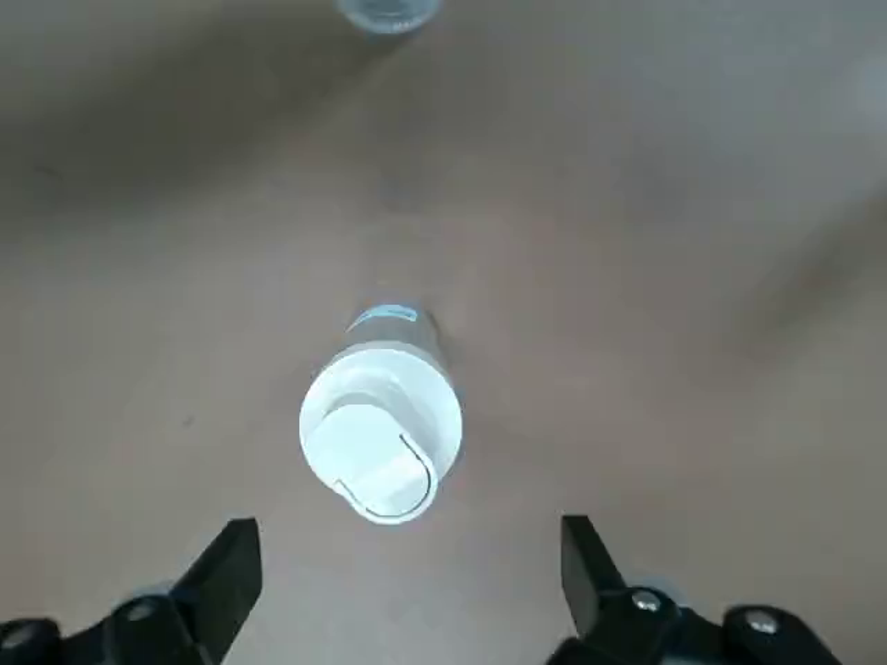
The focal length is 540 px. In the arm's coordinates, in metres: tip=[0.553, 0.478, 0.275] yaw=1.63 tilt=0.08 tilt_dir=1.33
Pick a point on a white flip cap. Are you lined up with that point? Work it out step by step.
White flip cap: pixel (383, 438)
Where the gripper would land: (415, 499)
Gap right in the picture ≈ -0.010 m
Gap up in the picture ≈ 0.022 m
Picture right, in the arm's axes = (cos(yaw), sin(yaw)) = (cos(1.63), sin(1.63)) = (-0.059, 0.998)
Picture up, in the arm's axes = (-sin(yaw), cos(yaw)) = (-0.998, -0.059)
Move = gap right × picture right + gap up × picture up = -0.010 × (-0.059, 0.998) + 0.022 × (-0.998, -0.059) = (-0.021, -0.011) m
Target = tip + move = (0.553, 0.478) + (-0.021, -0.011) = (0.532, 0.467) m
Length of the move = √((-0.021)² + (-0.011)²) = 0.024 m
Lined up (within 0.02 m)? 0.024 ≥ 0.02, so no
